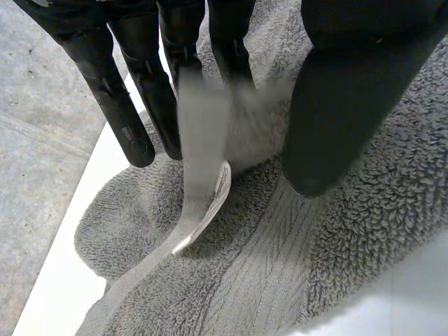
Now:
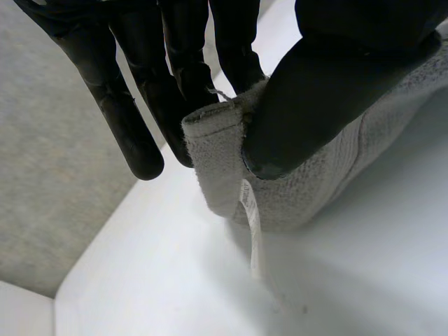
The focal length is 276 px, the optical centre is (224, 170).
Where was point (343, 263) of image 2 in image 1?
out of view
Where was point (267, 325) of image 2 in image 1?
out of view
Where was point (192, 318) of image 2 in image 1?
out of view
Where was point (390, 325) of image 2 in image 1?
out of view
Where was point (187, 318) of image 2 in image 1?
out of view
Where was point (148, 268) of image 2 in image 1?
out of view
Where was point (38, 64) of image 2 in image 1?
out of view
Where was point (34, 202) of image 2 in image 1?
out of view
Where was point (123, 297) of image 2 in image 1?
out of view
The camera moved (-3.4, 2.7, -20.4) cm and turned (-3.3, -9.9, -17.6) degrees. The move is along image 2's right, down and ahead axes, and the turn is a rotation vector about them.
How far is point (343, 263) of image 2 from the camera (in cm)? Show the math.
Match in image 1: out of view, so can't triangulate
Estimated depth: about 22.8 cm
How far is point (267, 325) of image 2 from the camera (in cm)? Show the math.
Match in image 1: out of view, so can't triangulate
Estimated depth: about 24.2 cm
